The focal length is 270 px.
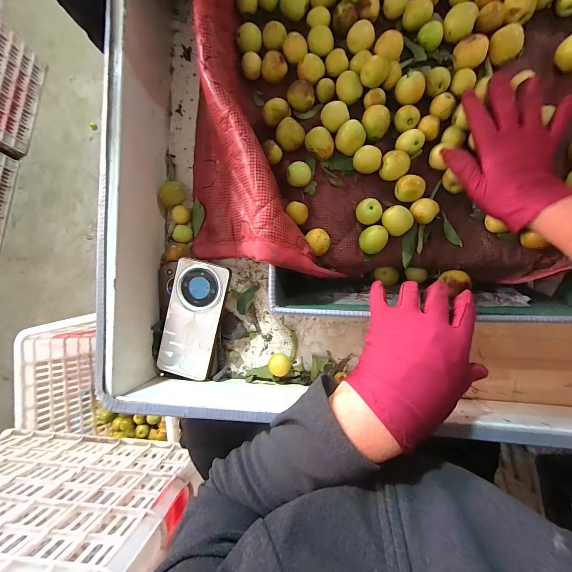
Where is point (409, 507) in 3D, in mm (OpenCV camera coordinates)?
(93, 168, 202)

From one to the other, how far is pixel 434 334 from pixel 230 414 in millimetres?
225

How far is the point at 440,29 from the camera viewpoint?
34.1 centimetres

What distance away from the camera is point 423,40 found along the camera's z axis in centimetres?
35.0

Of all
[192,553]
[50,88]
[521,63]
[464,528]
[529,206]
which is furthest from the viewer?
[50,88]

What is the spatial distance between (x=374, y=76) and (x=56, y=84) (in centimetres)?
186.8

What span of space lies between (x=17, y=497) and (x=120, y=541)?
197 mm

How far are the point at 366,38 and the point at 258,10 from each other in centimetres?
16.6

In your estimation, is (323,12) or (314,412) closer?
(314,412)

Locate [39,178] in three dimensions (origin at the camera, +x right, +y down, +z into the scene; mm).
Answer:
(-1293, -565, 1397)

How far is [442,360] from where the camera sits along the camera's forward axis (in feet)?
0.725

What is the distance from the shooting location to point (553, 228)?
26.7 cm

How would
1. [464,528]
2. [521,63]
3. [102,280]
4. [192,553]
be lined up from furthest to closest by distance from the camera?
[521,63]
[102,280]
[192,553]
[464,528]

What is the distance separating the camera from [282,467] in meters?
0.246

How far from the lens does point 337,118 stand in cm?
35.9

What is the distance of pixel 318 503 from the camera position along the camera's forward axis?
20.8 cm

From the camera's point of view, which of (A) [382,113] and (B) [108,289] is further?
(A) [382,113]

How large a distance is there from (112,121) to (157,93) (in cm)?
11.8

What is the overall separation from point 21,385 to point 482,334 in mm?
881

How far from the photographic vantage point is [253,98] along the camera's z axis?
393mm

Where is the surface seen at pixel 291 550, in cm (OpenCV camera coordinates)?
(0.3, 17.6, 17.8)

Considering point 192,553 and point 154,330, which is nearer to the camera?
point 192,553

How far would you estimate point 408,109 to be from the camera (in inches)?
13.51
